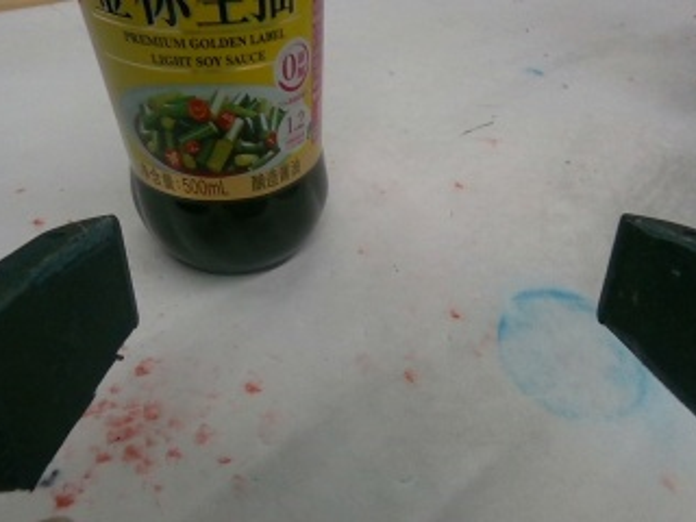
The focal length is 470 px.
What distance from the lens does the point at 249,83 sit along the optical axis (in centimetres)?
15.3

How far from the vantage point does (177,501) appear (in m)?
0.141

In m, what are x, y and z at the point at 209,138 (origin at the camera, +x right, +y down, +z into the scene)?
(-0.047, -0.042, 0.161)

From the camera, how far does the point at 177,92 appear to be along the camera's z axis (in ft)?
0.494

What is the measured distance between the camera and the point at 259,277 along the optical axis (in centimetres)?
20.4

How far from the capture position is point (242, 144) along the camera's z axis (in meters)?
0.166

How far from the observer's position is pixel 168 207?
0.181 meters

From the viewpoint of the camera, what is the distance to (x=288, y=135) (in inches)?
6.82

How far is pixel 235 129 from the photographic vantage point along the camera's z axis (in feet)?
0.530

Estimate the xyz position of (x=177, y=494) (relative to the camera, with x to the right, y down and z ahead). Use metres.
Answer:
(-0.052, 0.071, 0.142)

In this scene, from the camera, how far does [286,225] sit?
0.642 ft

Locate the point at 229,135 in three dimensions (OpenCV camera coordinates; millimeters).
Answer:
(-41, -43, 162)
